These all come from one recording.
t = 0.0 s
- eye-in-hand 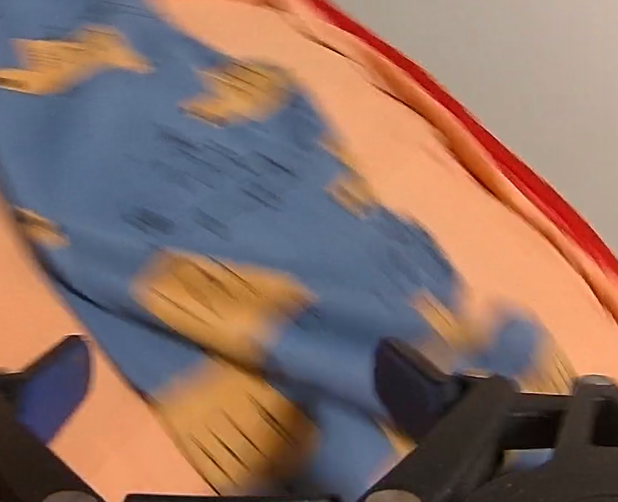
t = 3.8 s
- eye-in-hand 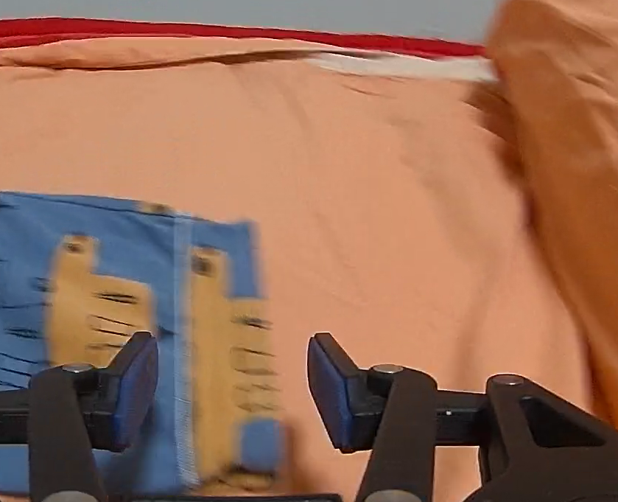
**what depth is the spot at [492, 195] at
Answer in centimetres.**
From where the picture was taken, the spot at [492, 195] is about 34.1cm away.

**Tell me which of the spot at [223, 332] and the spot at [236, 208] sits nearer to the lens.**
Of the spot at [223, 332] and the spot at [236, 208], the one in front from the camera's view is the spot at [223, 332].

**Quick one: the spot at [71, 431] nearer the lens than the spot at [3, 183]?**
yes

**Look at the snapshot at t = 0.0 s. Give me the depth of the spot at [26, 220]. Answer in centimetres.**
The spot at [26, 220] sits 18.0cm from the camera.

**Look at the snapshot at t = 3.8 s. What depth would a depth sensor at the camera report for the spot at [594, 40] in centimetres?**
The spot at [594, 40] has a depth from the camera of 26.6cm.

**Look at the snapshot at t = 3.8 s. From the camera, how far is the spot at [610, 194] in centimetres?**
From the lens, the spot at [610, 194] is about 23.2cm away.

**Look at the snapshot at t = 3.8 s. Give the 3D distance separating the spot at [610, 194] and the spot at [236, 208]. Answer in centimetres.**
The spot at [610, 194] and the spot at [236, 208] sit about 19.6cm from each other.

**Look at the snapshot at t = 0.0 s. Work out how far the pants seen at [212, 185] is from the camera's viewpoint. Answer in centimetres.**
The camera sees the pants seen at [212, 185] at a depth of 25.0cm.

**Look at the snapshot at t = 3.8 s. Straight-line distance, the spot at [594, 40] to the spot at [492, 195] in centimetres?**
The distance of the spot at [594, 40] from the spot at [492, 195] is about 12.0cm.

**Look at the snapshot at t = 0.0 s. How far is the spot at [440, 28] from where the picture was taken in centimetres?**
The range from the camera to the spot at [440, 28] is 134.3cm.

